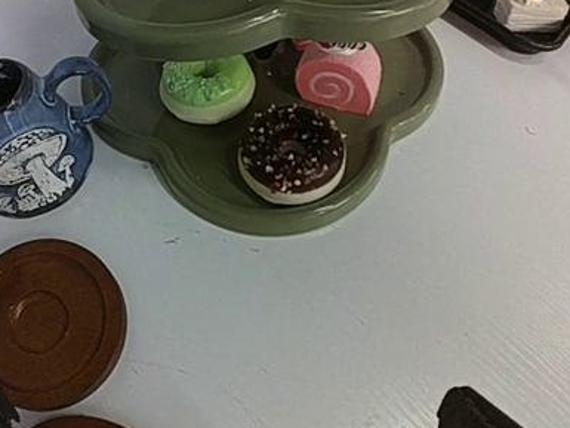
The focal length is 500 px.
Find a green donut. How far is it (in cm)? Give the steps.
Pixel: (206, 86)
Opposite edges: (160, 96), (255, 87)
Size in pixels = sqrt((255 - 160)^2 + (96 - 87)^2) = 95 px
True size: about 6.7 cm
Distance = focal length * true size / size in pixels = 500 * 6.7 / 95 = 35.3 cm
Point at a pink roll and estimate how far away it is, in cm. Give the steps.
Pixel: (326, 74)
Opposite edges: (296, 66), (379, 83)
Size in pixels = sqrt((379 - 296)^2 + (83 - 66)^2) = 85 px
True size: about 5.9 cm
Distance = focal length * true size / size in pixels = 500 * 5.9 / 85 = 34.7 cm
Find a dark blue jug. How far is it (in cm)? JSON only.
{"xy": [21, 141], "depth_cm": 29.3}
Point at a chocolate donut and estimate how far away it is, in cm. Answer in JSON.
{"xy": [293, 148], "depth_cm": 30.9}
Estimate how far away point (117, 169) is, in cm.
34.9
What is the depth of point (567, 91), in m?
0.364
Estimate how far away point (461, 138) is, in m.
0.344
